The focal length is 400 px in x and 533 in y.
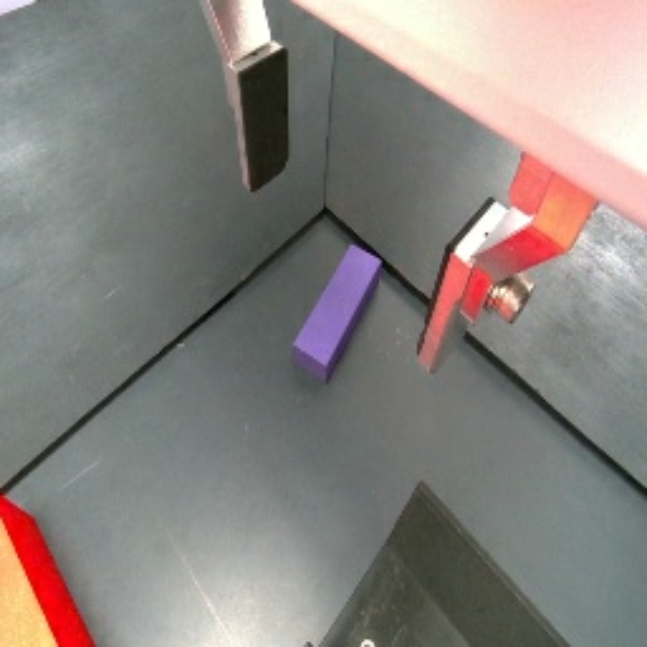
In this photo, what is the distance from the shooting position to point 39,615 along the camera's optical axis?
0.671 feet

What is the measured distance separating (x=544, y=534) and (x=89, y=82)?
1.347 ft

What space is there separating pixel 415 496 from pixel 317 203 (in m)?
0.24

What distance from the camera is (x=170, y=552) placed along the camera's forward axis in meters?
0.27

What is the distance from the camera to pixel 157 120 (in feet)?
1.05

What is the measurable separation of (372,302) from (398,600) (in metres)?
0.19

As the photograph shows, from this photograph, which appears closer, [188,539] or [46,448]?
[188,539]

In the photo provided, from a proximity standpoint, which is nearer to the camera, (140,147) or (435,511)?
(435,511)

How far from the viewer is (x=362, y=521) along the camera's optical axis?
0.899 ft

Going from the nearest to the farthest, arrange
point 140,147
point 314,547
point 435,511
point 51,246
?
point 435,511 → point 314,547 → point 51,246 → point 140,147

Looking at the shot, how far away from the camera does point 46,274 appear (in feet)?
0.94

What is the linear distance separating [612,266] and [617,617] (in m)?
0.18

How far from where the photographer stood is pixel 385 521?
27.4cm

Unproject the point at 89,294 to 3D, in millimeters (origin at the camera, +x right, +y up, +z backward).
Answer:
(-173, 18, -301)

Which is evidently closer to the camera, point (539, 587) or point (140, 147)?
point (539, 587)

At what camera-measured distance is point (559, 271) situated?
0.992ft

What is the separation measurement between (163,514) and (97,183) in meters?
0.19

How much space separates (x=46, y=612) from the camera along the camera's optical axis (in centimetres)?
20.9

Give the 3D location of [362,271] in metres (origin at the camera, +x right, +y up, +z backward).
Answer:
(0.042, 0.037, -0.353)

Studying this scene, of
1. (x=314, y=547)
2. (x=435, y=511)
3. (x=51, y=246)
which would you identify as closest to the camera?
(x=435, y=511)

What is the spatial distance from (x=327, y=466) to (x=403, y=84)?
268mm

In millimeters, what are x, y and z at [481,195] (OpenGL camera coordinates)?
(139, 82, -331)

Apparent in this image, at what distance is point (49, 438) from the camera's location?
29.0 centimetres
